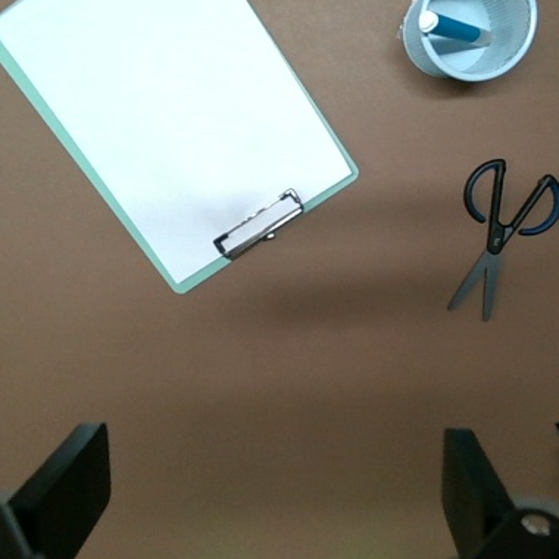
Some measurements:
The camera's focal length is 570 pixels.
[request] how far to the blue marker at (x=465, y=30) from the fingertips
Measure in mm. A rough figure will do. Answer in a sentence.
[reply] It measures 402 millimeters.
